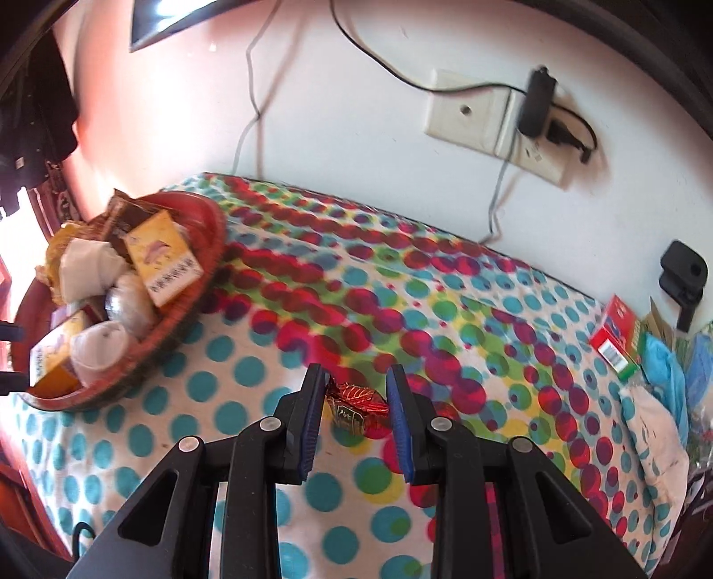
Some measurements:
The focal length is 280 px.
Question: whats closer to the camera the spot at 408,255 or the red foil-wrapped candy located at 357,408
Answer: red foil-wrapped candy located at 357,408

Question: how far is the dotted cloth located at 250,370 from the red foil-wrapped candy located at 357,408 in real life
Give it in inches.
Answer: 4.0

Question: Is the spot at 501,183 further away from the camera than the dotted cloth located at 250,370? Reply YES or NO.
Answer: YES

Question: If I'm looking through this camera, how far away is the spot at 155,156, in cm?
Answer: 47.8

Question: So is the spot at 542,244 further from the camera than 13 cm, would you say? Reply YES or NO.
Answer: YES

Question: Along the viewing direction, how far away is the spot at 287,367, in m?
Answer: 0.191

